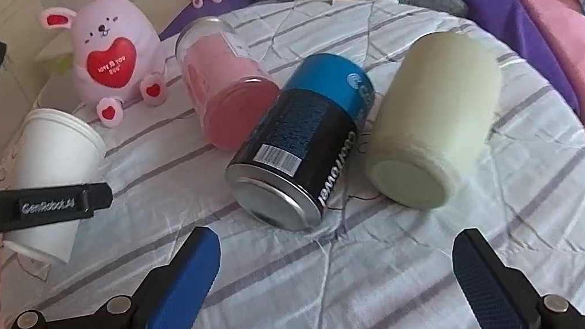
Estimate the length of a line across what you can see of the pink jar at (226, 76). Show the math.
Real size ≈ 5.7 cm
Opposite edges: (193, 103), (251, 57)
Size in pixels = √((251 - 193)² + (103 - 57)²) = 74 px
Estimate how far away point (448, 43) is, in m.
0.226
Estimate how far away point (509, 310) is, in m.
0.072
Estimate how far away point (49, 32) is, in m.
1.493
